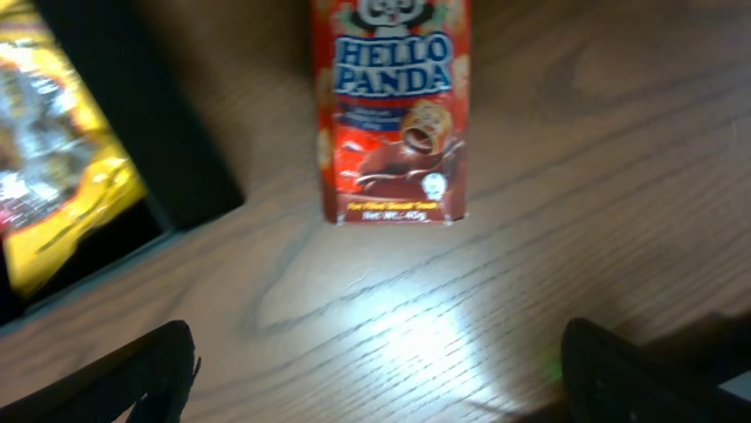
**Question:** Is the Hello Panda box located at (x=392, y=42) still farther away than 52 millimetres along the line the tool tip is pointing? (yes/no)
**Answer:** yes

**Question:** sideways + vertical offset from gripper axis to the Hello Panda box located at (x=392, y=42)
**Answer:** 8 millimetres to the right, 69 millimetres up

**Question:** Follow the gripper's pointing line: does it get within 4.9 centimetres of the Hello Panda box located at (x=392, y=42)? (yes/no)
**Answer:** no

